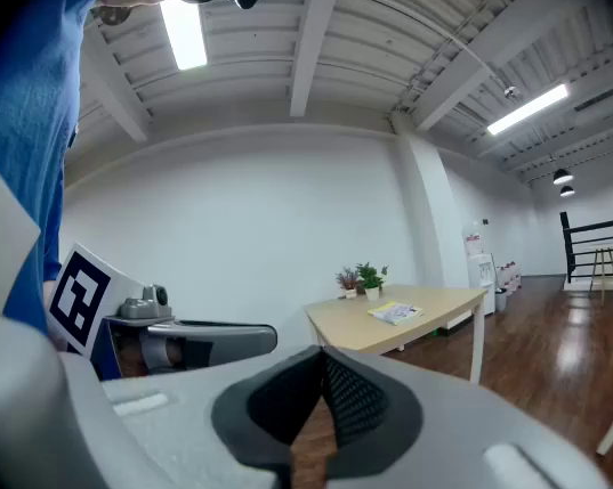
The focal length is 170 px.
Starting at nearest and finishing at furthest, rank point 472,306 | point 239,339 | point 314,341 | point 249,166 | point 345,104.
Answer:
1. point 239,339
2. point 472,306
3. point 314,341
4. point 249,166
5. point 345,104

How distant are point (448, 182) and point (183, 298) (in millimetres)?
3308

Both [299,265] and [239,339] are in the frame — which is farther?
[299,265]

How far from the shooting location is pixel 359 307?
109.5 cm

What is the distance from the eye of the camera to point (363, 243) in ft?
5.64

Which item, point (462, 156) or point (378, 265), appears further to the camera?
point (462, 156)

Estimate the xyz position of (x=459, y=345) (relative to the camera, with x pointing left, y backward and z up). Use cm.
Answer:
(-157.1, -119.2, -103.4)

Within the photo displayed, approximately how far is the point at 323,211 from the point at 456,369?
6.299 ft

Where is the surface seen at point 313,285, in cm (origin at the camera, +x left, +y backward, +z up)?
(-6.1, -156.6, -38.3)

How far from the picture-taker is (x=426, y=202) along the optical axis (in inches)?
67.65

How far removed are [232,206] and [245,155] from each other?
1.885 ft

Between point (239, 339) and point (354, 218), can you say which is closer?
point (239, 339)

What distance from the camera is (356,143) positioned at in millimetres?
1927

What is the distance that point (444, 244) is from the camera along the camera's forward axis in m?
1.62

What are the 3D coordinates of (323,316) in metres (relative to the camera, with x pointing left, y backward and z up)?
(-0.107, -1.047, -0.466)

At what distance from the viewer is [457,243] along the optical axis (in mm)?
1657

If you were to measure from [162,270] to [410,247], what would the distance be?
103.25 inches

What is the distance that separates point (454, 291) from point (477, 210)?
8.412 ft

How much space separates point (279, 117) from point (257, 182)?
2.655ft

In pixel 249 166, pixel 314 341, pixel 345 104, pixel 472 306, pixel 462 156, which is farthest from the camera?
pixel 462 156

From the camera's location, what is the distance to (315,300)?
154.3 cm

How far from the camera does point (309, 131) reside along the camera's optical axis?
1.83m

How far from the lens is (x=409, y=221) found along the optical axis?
187.4 cm
